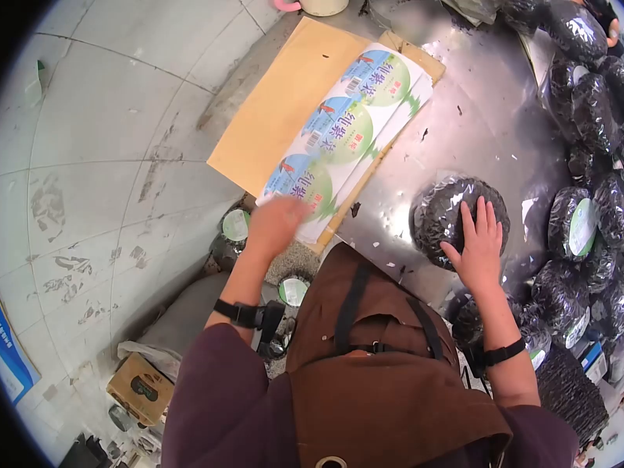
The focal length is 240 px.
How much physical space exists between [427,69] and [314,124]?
0.28 metres

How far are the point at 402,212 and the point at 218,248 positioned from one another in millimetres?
1057

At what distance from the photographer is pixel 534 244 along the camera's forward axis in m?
0.43

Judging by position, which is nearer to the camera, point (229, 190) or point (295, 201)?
point (295, 201)

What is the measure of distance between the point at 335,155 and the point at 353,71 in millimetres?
185

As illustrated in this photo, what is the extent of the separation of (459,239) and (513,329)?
0.19m

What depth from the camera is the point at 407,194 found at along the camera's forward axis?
47.4 cm

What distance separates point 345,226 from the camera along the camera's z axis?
0.52 m

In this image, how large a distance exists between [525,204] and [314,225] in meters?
0.53

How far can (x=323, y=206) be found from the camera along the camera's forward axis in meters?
0.47

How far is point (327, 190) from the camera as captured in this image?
45.7 centimetres

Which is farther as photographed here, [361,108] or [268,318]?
[361,108]

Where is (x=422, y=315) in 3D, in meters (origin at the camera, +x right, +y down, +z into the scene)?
(0.199, 0.149, 0.385)

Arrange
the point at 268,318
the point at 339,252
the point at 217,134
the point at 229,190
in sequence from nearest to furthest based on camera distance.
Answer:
the point at 268,318 < the point at 217,134 < the point at 339,252 < the point at 229,190

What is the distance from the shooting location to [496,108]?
0.38 metres

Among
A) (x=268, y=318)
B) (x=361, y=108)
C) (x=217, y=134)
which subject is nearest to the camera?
(x=268, y=318)

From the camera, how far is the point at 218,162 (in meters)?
0.52

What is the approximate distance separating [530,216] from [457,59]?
436 millimetres

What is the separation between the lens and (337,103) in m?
0.41

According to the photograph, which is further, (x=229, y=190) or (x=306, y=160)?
(x=229, y=190)

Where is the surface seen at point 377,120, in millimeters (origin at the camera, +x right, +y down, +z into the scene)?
(119, -216, 404)

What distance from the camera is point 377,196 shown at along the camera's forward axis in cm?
49.0

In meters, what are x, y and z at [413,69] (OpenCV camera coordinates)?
(0.192, -0.331, 0.364)
